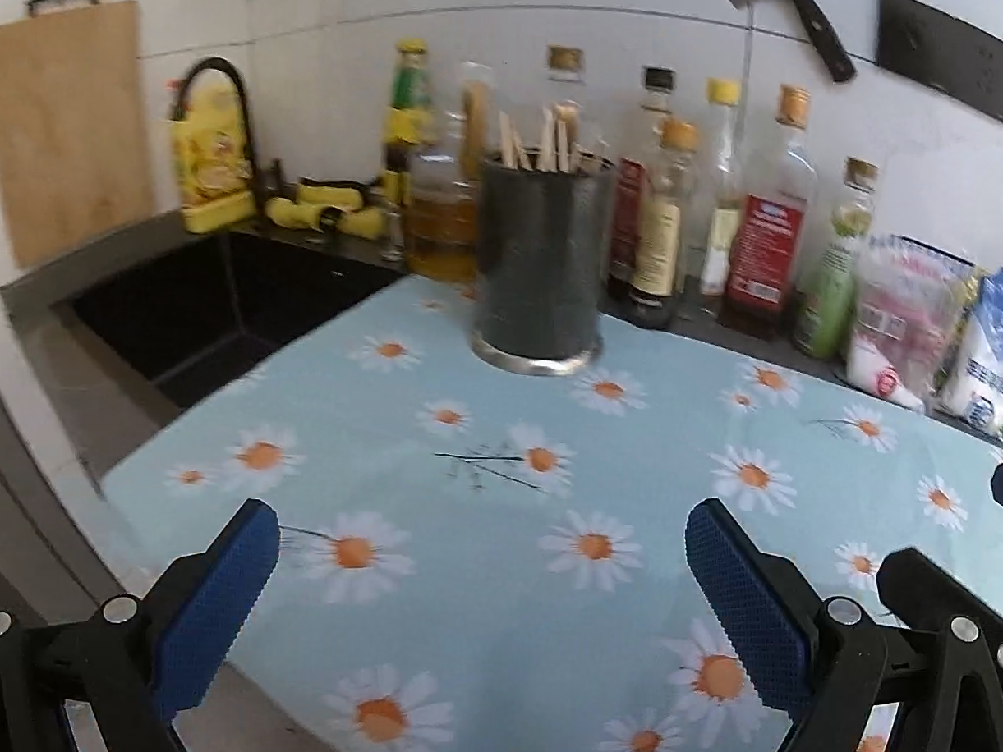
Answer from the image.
Input: From this vantage point, how far off is the bottles seen at (x=761, y=222), in centimeters?
Output: 42 centimeters.
Input: Teleop here, how wide is the dark holder so I can set the jaws, in centimeters?
Output: 10 centimeters.
